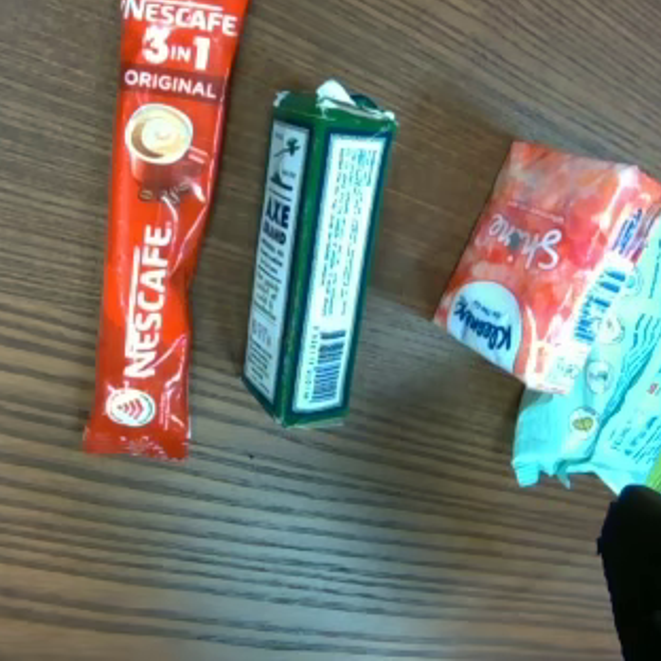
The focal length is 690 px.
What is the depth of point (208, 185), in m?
0.197
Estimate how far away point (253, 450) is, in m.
0.249
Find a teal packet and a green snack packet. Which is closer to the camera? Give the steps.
Teal packet: pixel (592, 429), depth ≈ 26.1 cm
Green snack packet: pixel (333, 130), depth ≈ 18.1 cm
Compare the depths: 18.1 < 26.1
Answer: green snack packet
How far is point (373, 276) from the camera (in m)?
0.243
